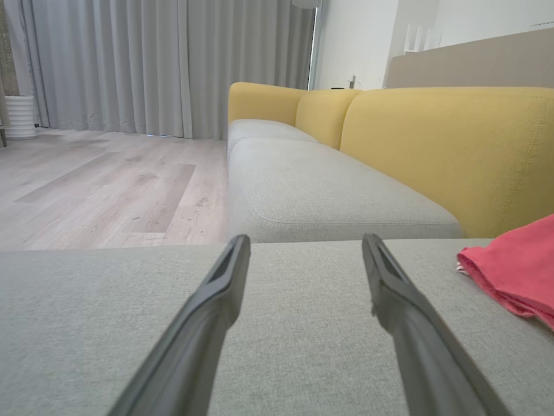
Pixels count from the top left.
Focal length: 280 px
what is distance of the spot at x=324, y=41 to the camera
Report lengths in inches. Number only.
115.6
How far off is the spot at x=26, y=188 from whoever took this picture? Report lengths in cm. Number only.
152.6
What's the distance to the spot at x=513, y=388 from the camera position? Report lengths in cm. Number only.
18.1
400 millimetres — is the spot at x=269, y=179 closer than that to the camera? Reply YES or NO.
NO
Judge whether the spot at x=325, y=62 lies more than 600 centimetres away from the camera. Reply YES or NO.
NO
